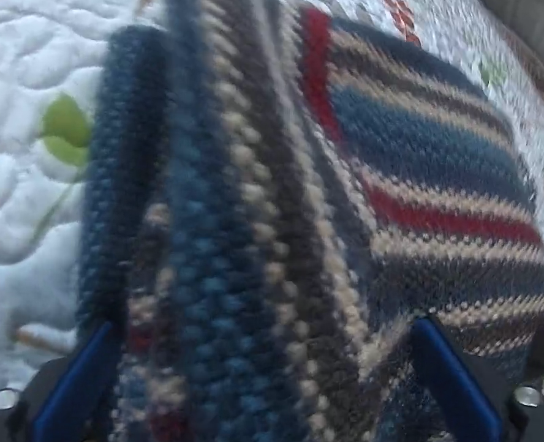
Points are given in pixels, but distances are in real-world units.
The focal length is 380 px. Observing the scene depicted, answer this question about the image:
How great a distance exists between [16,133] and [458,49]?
514 millimetres

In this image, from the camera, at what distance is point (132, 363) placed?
91 millimetres

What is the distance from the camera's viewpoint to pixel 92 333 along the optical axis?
9.2 cm

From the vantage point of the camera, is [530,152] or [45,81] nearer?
[45,81]

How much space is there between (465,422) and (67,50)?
18.1 centimetres

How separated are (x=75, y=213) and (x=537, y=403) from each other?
144 mm

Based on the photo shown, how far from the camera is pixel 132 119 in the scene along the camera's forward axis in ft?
0.38

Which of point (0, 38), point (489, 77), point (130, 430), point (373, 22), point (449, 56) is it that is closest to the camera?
point (130, 430)

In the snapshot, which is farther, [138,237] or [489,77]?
[489,77]

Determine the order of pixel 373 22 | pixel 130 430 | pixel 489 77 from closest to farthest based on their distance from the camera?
pixel 130 430 < pixel 373 22 < pixel 489 77

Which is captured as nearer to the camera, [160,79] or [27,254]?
[27,254]

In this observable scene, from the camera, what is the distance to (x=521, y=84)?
1.874ft

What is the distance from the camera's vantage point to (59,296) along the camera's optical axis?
10.4 centimetres

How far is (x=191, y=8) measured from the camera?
0.277 ft

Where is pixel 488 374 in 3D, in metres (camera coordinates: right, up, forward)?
(0.054, -0.039, 0.078)

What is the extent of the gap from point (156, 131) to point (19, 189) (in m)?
0.05

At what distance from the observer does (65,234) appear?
0.363ft

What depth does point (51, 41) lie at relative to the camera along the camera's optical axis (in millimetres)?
120

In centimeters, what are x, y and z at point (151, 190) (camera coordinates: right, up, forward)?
(-3.7, 0.9, 11.2)

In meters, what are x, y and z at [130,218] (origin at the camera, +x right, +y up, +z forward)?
(-0.042, 0.001, 0.107)

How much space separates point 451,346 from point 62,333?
115mm

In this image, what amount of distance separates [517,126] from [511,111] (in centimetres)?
2.5

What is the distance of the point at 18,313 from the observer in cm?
9.4
